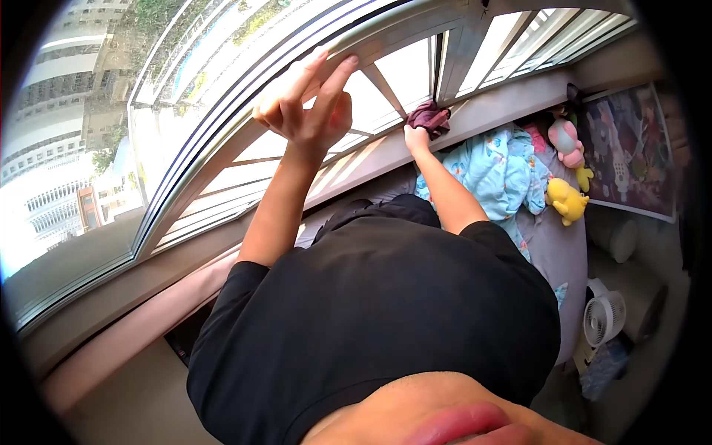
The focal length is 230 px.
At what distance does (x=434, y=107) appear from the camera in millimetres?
593

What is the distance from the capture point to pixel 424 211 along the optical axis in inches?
24.32

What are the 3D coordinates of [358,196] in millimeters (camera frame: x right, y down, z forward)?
(49, -99, 1070)

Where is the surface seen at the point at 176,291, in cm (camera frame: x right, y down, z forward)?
(-66.8, 28.7, 67.3)

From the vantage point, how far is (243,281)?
1.092 feet

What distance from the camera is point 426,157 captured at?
558 millimetres

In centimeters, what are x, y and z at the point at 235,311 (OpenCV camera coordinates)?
(-14.3, 11.9, 24.9)

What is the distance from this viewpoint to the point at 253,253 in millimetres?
371

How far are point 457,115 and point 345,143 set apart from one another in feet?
1.300

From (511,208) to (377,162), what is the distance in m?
0.552

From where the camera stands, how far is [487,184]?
2.441ft

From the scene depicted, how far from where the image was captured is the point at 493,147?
26.57 inches

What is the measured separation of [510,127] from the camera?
0.689 metres

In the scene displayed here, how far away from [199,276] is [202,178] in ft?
2.147

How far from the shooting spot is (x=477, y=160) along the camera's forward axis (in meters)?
0.727
